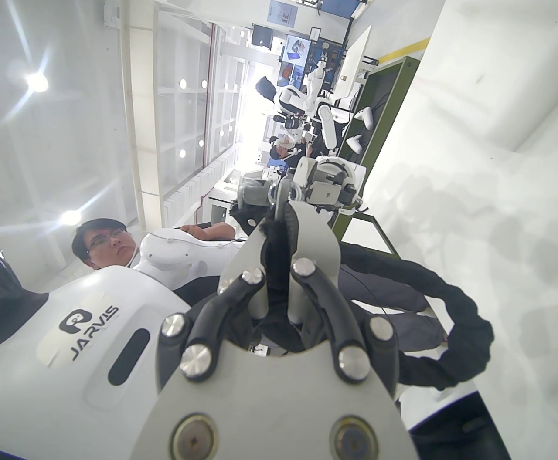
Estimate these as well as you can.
the surface at (x=374, y=335) range from camera = 7 centimeters
the surface at (x=446, y=102) camera depth = 35 centimeters
camera-to-surface at (x=83, y=233) distance = 71 centimeters
measured depth of the surface at (x=133, y=323) = 28 centimeters
the surface at (x=125, y=269) range from camera = 36 centimeters
deeper of the surface at (x=455, y=110) and the surface at (x=109, y=327) = The surface at (x=455, y=110)
estimated 3D distance, the surface at (x=109, y=327) to the surface at (x=455, y=110) = 61 centimeters
